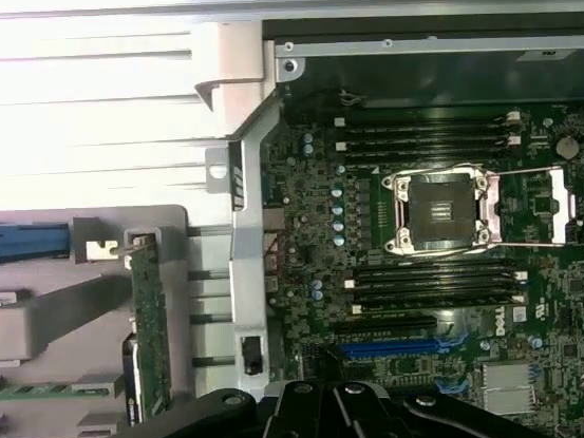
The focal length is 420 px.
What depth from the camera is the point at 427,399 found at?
0.101 m

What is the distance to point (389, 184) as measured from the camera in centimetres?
35.8

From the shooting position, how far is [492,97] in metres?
0.342

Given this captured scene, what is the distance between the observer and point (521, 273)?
1.128 ft

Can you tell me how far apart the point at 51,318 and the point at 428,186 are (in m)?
0.299

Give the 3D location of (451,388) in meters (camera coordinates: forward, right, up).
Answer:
(0.354, 0.139, -0.149)

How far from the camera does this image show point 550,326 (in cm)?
36.2

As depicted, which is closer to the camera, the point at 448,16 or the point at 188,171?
the point at 448,16

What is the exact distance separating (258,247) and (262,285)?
20 mm

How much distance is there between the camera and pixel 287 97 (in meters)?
0.302

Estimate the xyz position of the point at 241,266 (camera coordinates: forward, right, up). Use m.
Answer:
(0.209, -0.025, -0.024)

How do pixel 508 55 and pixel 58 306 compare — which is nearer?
pixel 508 55

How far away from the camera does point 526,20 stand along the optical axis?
0.208 m

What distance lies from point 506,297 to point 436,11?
26.1 cm

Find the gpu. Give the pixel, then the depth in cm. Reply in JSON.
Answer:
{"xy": [151, 326], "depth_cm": 31.8}

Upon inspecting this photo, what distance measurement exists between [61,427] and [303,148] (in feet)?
1.084

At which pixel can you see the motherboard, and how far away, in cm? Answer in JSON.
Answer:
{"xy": [439, 236], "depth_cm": 35.8}

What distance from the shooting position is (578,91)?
0.330 metres

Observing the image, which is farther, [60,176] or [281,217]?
[60,176]
